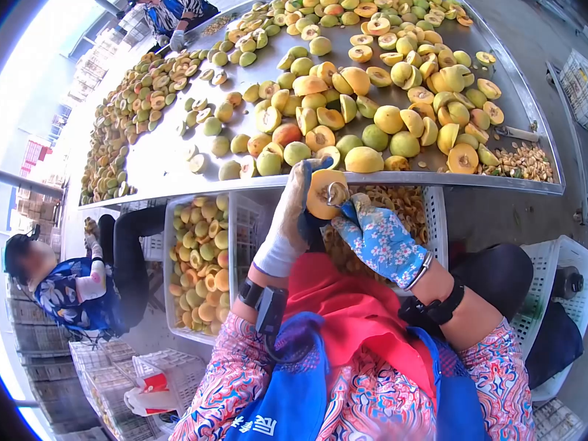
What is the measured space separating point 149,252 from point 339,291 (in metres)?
0.88

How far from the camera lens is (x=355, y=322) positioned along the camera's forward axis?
0.908 ft

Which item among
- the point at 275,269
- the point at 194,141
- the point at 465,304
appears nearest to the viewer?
the point at 465,304

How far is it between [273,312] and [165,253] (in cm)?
70.2

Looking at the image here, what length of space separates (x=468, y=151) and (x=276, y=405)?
489mm

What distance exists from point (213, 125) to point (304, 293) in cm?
49.2

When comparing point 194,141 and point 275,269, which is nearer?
point 275,269

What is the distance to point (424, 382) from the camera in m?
0.16

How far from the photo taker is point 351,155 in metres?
0.38

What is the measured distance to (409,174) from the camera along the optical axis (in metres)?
0.34

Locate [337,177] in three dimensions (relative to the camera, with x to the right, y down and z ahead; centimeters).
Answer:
(5.8, -5.8, 29.6)

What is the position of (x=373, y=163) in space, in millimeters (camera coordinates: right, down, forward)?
(133, -99, 360)

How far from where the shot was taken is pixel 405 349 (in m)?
0.19

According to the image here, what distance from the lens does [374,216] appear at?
0.864 feet

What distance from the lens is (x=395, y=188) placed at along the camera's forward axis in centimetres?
68.1

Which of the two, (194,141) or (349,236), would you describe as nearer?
(349,236)

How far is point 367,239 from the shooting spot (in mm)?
264

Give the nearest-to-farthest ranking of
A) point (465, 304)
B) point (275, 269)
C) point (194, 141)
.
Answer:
1. point (465, 304)
2. point (275, 269)
3. point (194, 141)

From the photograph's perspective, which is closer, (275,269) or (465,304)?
(465,304)

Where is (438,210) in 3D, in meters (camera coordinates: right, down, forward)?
(0.356, -0.028, 0.477)

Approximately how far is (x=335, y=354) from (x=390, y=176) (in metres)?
0.28

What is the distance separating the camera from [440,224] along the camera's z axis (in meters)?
0.46

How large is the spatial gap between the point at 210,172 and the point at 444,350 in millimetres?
634
